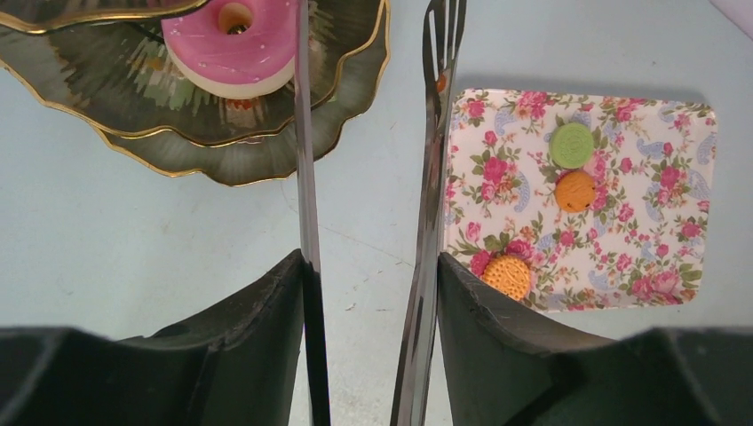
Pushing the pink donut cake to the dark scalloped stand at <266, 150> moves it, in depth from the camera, farther
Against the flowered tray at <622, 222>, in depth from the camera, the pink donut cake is closer.
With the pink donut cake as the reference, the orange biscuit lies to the right in the picture.
